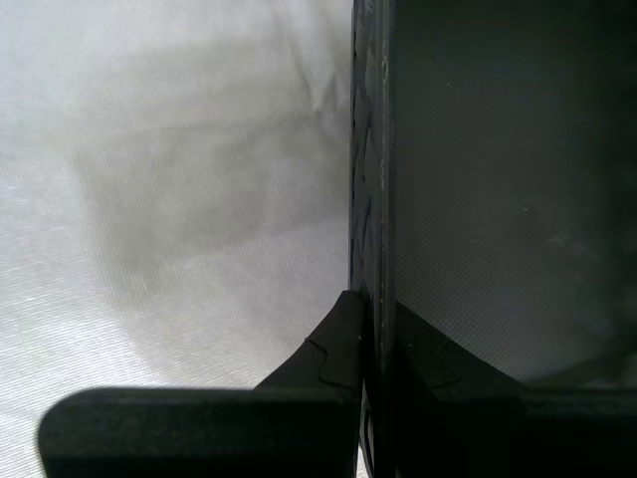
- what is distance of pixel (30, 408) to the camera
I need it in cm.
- Approximately 13.5 cm
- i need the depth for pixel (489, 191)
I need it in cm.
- Approximately 15.8 cm
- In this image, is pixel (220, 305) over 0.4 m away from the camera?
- Nope
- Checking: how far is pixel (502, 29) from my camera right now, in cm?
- Approximately 16.1 cm
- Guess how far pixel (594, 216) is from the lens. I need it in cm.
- Approximately 16.6 cm
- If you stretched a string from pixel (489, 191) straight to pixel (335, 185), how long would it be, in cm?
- Approximately 6.2 cm
